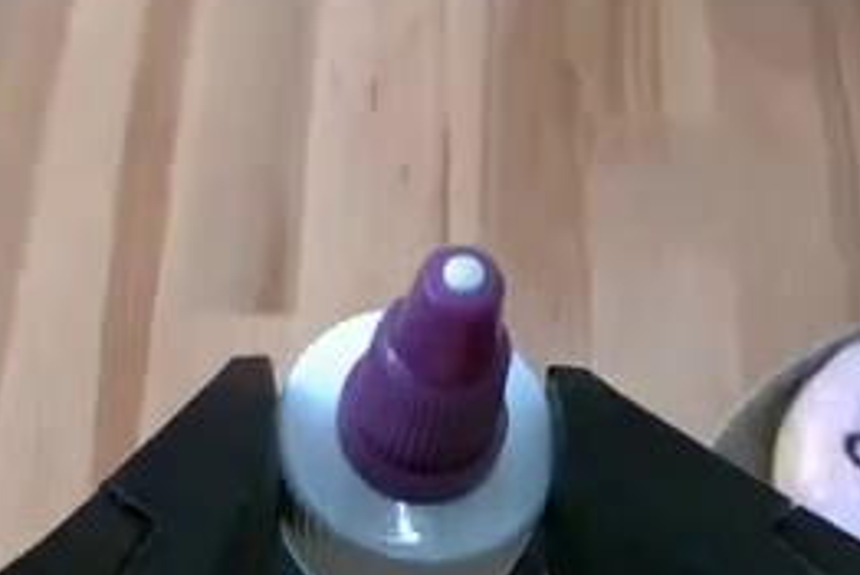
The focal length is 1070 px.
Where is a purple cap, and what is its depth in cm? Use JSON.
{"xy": [418, 412], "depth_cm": 8.6}
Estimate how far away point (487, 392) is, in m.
0.086
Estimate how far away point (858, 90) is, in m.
0.353
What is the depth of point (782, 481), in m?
0.280
